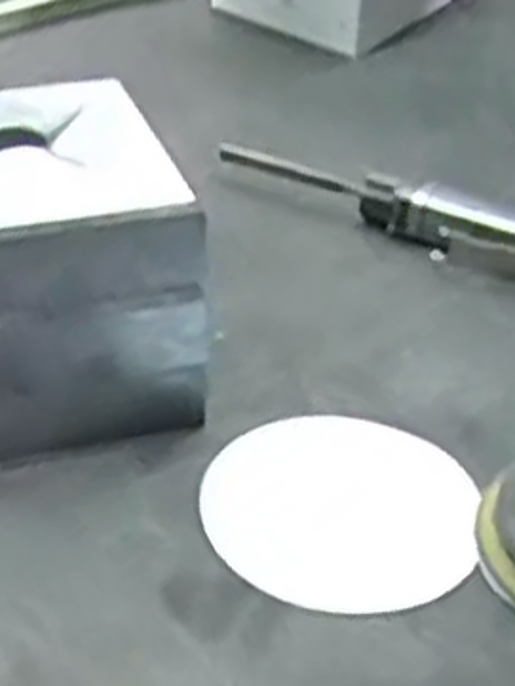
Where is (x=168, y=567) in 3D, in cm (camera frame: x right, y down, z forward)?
(-3.5, 8.9, 48.9)

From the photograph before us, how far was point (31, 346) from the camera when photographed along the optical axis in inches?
20.15

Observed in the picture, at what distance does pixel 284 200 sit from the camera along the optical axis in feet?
2.405

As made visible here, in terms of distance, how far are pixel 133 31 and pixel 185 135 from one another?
124 mm

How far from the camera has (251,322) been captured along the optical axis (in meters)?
0.636

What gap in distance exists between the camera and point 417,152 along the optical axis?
2.644 feet

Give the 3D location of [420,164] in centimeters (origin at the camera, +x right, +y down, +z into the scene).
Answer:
(9.8, -10.6, 79.0)

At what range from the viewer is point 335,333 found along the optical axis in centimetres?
63.2

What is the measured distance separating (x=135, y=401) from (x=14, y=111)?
0.456 feet

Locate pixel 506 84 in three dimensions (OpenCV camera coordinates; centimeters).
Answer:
(16.6, -17.0, 88.4)

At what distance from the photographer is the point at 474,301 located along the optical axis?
2.144ft

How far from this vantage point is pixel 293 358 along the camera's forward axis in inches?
24.26

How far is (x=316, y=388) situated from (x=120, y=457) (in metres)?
0.105

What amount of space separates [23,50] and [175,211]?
1.293 ft

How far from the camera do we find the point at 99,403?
53.6cm

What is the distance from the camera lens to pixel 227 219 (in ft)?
2.326

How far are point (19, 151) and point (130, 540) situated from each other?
0.566ft

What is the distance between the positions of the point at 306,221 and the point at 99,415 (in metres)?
0.223
